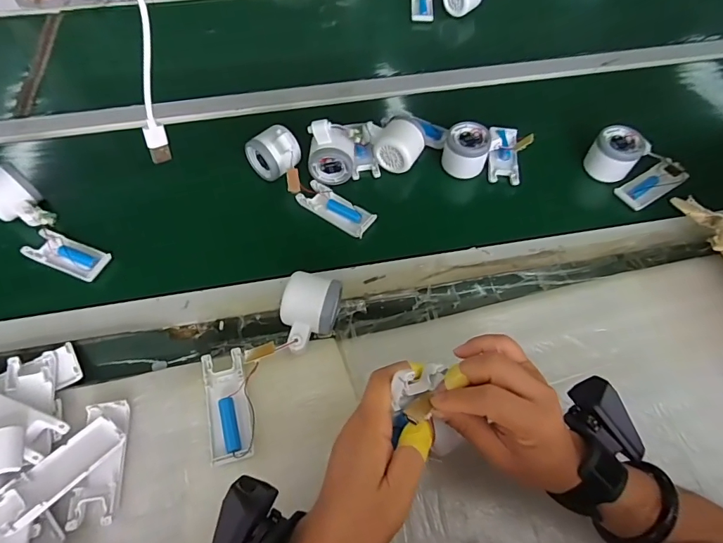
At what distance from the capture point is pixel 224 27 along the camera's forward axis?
76.7 cm

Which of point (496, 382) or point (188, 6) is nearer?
point (496, 382)

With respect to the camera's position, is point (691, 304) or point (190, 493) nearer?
point (190, 493)

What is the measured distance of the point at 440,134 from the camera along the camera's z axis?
614 mm

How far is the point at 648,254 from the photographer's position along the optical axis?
1.681ft

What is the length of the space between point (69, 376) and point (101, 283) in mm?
123

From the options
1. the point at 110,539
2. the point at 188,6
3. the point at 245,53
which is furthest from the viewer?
the point at 245,53

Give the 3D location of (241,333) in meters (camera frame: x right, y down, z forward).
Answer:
(-0.132, 0.068, 0.471)

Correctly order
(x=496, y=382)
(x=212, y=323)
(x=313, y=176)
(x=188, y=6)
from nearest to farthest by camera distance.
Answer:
(x=496, y=382) → (x=212, y=323) → (x=313, y=176) → (x=188, y=6)

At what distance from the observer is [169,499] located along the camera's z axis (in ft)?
1.240

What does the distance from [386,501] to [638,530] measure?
0.208 m

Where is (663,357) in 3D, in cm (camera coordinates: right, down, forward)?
(32.9, 9.4, 46.5)

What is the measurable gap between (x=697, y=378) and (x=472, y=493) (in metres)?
0.278

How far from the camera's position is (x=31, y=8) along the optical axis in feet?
2.583

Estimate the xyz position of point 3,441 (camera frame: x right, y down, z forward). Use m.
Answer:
(-0.308, 0.146, 0.367)

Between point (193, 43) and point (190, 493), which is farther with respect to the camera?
point (193, 43)

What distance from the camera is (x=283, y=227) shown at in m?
0.647

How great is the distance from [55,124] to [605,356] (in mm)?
839

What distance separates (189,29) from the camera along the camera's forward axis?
2.428ft

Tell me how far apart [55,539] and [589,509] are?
1.411ft

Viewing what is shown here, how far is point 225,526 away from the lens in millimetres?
283

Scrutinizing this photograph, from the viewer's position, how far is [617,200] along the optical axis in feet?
1.860

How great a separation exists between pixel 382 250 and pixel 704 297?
0.407 m
